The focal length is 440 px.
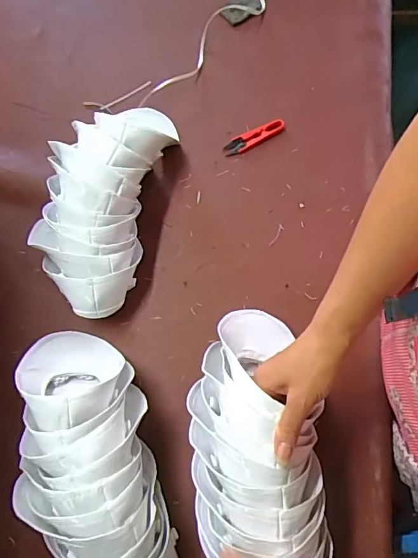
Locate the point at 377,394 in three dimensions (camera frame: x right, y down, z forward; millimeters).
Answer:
(213, 145, 560)

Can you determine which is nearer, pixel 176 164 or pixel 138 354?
pixel 138 354

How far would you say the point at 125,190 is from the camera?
58.2 centimetres

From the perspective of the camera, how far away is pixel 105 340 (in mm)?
606

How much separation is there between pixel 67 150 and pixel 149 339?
0.886 ft

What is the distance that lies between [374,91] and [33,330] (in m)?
0.646

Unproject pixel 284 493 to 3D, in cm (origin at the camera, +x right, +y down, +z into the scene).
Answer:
(7.4, 20.9, 43.4)

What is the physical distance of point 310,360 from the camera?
1.380ft

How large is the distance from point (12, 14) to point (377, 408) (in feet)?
3.485

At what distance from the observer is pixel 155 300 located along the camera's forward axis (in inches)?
24.46

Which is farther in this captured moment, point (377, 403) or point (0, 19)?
point (0, 19)

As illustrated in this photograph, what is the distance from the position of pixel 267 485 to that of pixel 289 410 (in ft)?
0.249

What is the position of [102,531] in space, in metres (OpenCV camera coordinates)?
(-0.107, 0.253, 0.446)

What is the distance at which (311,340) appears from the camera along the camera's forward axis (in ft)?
1.402

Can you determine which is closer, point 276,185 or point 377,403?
point 377,403

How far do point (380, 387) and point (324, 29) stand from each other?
58.5 centimetres

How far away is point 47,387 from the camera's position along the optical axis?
0.549 metres

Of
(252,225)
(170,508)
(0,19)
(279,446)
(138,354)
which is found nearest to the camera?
(279,446)

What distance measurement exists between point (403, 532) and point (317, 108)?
613 mm

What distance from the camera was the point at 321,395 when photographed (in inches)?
16.69

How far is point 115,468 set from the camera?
18.05 inches

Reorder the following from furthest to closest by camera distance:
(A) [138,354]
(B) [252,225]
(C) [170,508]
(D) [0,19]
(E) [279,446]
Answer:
(D) [0,19] → (B) [252,225] → (A) [138,354] → (C) [170,508] → (E) [279,446]

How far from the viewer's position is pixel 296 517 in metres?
0.432
